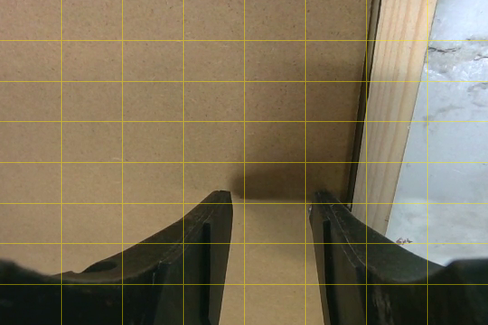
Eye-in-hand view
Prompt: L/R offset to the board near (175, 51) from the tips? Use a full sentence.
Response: The left/right displacement of the board near (175, 51) relative to the tool tip is 1.4 in left.

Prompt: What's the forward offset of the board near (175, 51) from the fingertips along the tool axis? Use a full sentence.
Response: In the gripper's forward direction, the gap from the tips to the board near (175, 51) measures 1.3 in.

